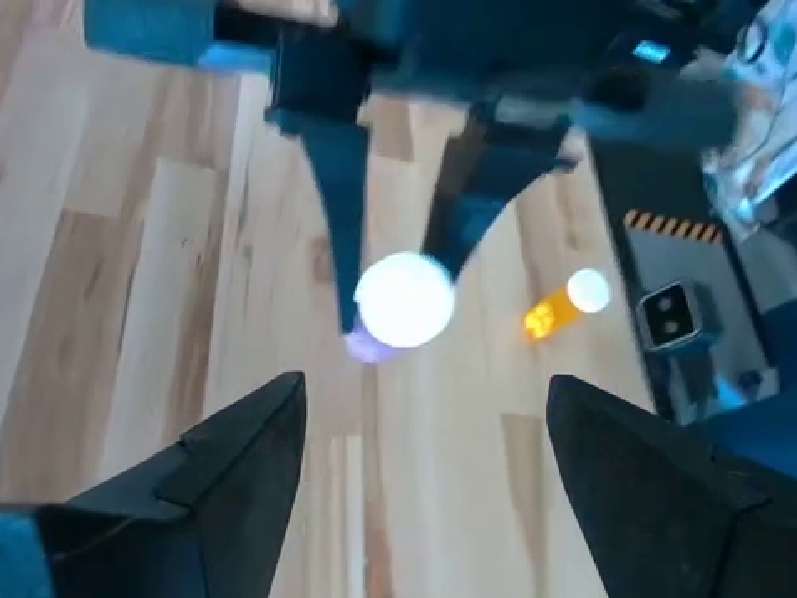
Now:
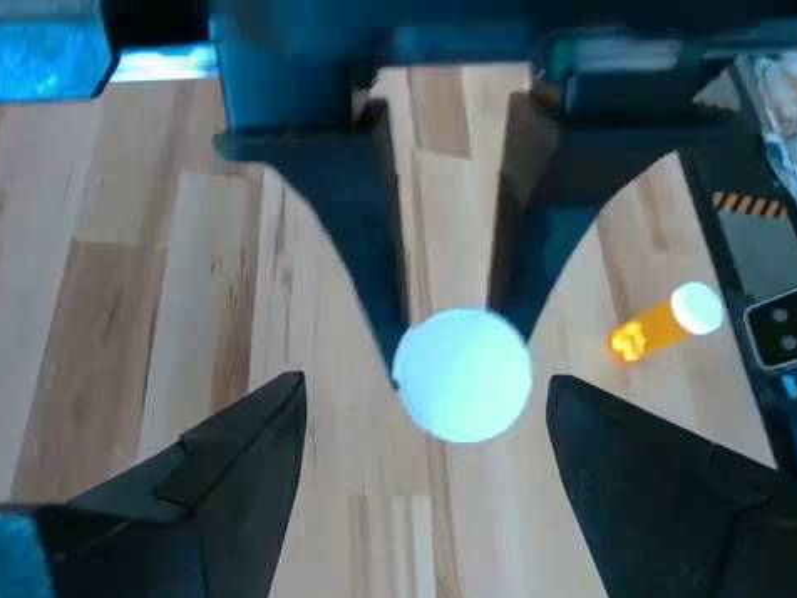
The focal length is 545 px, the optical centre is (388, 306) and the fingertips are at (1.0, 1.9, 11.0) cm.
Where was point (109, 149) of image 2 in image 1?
[96, 136]
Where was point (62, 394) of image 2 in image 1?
[50, 339]
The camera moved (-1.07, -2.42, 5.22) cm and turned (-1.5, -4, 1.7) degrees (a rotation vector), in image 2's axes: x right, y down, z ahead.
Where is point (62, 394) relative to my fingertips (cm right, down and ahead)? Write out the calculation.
Match in image 1: (50, 339)
Lens distortion: small
Without the rotation = (50, 339) rotated by (1.5, 4, -1.7) degrees = (102, 333)
Shift in y = 333 - 394 = -61 px
Pixels from centre = 333 - 306 = 27 px
Depth = (focal length * move down - pixels from centre * move ahead) / shift = (545 * (-2.42) - 27 * 5.22) / (-61) = (-1318.9 - 140.94) / (-61) = -1459.84 / (-61) = 23.9 cm
Right of the camera: about -14.5 cm
Down from the camera: about 3.9 cm
Offset = (right, down, depth) - fingertips = (-14.5, 3.9, 23.9) - (1.0, 1.9, 11.0) = (-15.5, 2.0, 12.9) cm
Between the fingers? no
